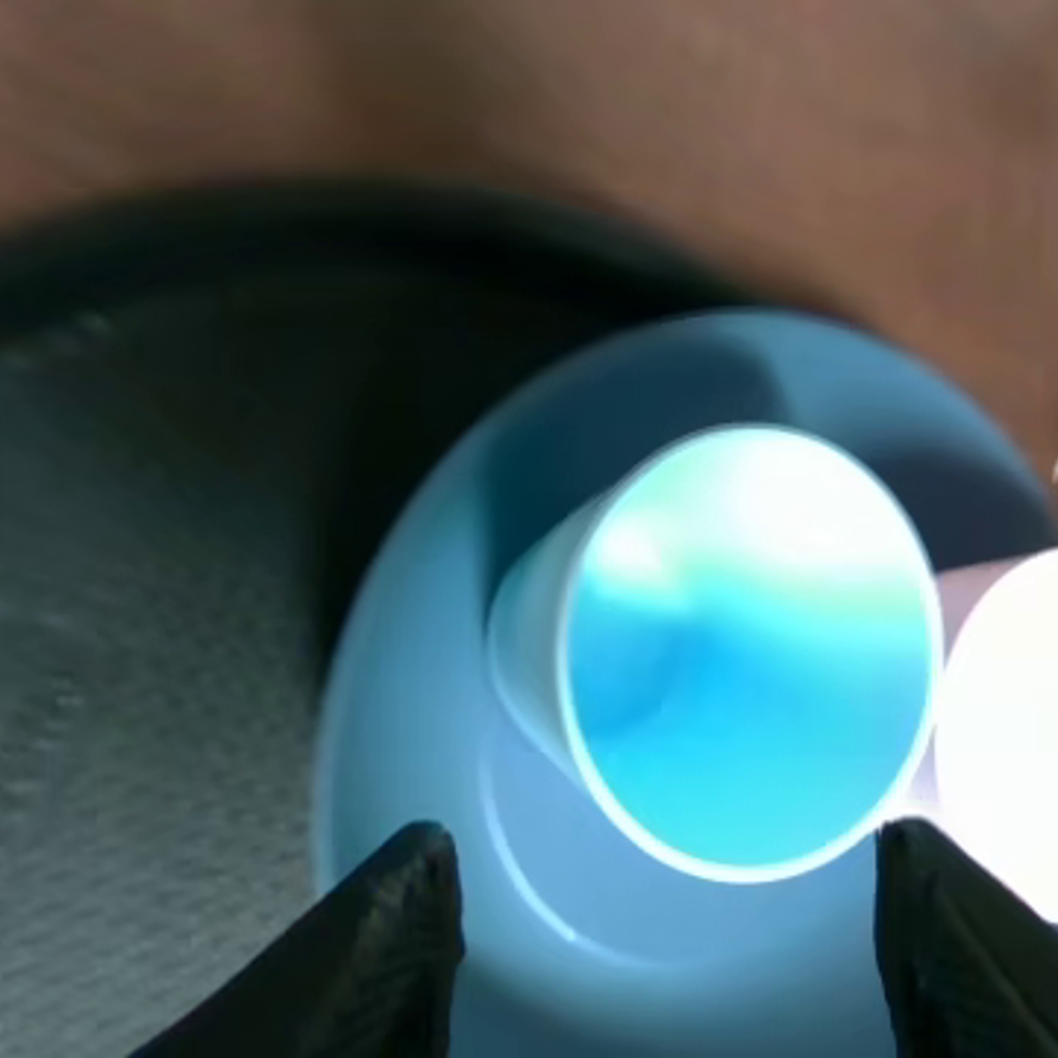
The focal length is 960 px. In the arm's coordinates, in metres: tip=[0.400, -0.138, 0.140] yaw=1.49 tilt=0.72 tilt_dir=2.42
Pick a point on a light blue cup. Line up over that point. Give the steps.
Light blue cup: at (715, 630)
Going straight down, the gripper lands at: (402, 739)
Gap right in the picture ~ 0.075 m
Gap up in the picture ~ 0.024 m
Picture right, in the arm's axes = (cos(yaw), sin(yaw)) = (cos(1.49), sin(1.49)) = (0.081, 0.997)
Picture up, in the arm's axes = (-sin(yaw), cos(yaw)) = (-0.997, 0.081)
Move = gap right * picture right + gap up * picture up = 0.075 * (0.081, 0.997) + 0.024 * (-0.997, 0.081) = (-0.018, 0.077) m
Target = tip + move = (0.400, -0.138) + (-0.018, 0.077) = (0.382, -0.061) m
Distance to move = sqrt((-0.018)**2 + 0.077**2) = 0.079 m
Lined up before moving (within 0.02 m)? 0.079 >= 0.02, so no
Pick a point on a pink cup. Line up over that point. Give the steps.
Pink cup: at (1056, 789)
Going straight down, the gripper lands at: (402, 739)
Gap right in the picture ~ 0.120 m
Gap up in the picture ~ -0.008 m
Picture right, in the arm's axes = (cos(yaw), sin(yaw)) = (cos(1.49), sin(1.49)) = (0.081, 0.997)
Picture up, in the arm's axes = (-sin(yaw), cos(yaw)) = (-0.997, 0.081)
Move = gap right * picture right + gap up * picture up = 0.120 * (0.081, 0.997) + (-0.008) * (-0.997, 0.081) = (0.018, 0.119) m
Target = tip + move = (0.400, -0.138) + (0.018, 0.119) = (0.418, -0.019) m
Distance to move = sqrt(0.018**2 + 0.119**2) = 0.120 m
Lined up before moving (within 0.02 m)? 0.120 >= 0.02, so no
